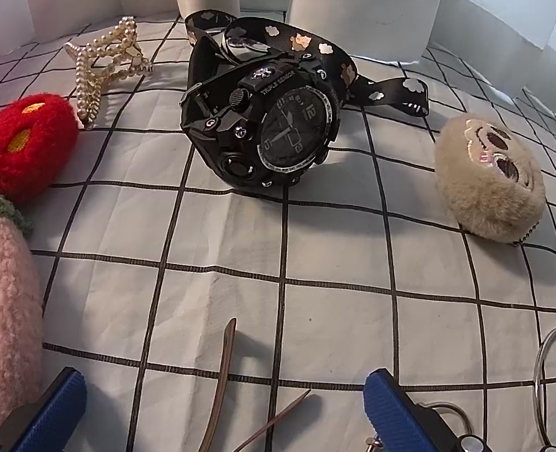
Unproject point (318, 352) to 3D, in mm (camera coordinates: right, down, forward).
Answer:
(15, 44, 116)

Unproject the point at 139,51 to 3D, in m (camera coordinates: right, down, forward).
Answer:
(-0.079, -0.111, 0.179)

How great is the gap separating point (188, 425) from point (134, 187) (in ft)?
0.342

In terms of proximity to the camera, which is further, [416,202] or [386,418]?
[416,202]

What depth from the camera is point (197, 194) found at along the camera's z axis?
0.147 metres

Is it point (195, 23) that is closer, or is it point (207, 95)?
point (207, 95)

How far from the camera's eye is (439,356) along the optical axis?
0.121 metres

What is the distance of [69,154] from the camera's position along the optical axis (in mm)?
143

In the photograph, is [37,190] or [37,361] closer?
[37,361]

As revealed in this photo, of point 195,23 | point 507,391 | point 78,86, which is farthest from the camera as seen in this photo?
point 195,23

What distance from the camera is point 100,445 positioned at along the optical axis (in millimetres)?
85

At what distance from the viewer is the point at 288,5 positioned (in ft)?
0.928

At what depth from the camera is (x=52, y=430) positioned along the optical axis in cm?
6.5

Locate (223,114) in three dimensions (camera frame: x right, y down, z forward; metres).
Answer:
(-0.019, -0.042, 0.123)

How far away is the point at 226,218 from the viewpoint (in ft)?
0.465

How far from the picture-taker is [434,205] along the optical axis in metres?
0.165

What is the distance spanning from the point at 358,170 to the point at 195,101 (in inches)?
3.40

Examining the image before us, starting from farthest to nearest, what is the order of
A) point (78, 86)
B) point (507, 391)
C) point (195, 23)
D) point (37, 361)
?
point (195, 23) → point (78, 86) → point (507, 391) → point (37, 361)

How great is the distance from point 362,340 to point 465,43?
0.326 meters

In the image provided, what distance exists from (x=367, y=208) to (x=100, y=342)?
127mm

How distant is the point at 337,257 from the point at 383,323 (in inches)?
1.28

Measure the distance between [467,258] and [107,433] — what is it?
17.2 cm

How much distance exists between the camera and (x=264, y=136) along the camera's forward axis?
0.128 m
